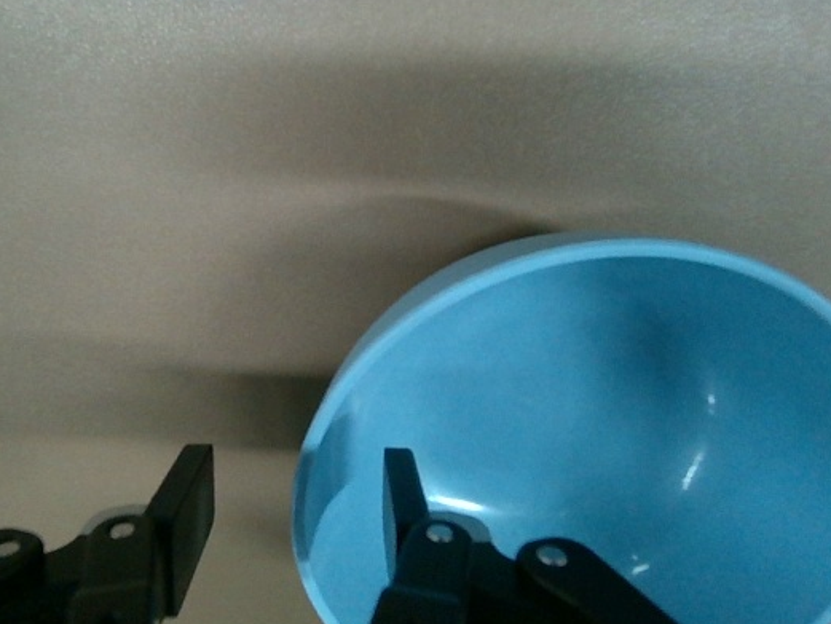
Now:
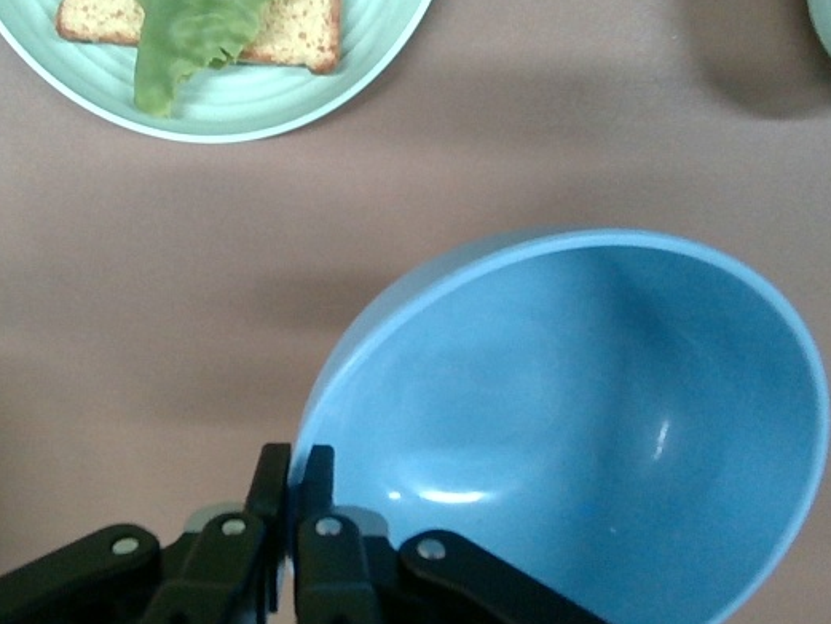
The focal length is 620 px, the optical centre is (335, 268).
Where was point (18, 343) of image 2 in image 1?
out of view
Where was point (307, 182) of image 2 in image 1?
[388, 21]
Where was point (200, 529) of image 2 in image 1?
on the gripper
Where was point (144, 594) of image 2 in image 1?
on the gripper
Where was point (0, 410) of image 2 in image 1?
out of view
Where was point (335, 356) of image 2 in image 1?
moved
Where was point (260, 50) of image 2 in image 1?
out of view
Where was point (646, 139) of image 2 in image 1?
out of view
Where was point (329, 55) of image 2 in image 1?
out of view
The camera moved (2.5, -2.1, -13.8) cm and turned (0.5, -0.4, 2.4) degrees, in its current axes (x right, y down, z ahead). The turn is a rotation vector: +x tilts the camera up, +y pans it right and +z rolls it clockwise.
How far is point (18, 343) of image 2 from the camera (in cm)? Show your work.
In image 1: out of view, so can't triangulate
Depth by eye ≈ 32.2 cm
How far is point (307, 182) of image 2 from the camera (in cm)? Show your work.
In image 1: (388, 21)
Lens distortion: small
Corrected for the turn = (388, 21) rotated by (-0.5, 0.4, -2.4) degrees = (382, 25)
Parallax in y = 25 - 182 = -157 px
Pixels from centre = 25 - 268 = -243 px
Depth = (focal length · move down - pixels from centre · move ahead) / parallax = (620 · (-2.1) - (-243) · (-13.8)) / (-157) = (-1302 - 3353.4) / (-157) = -4655.4 / (-157) = 29.7 cm
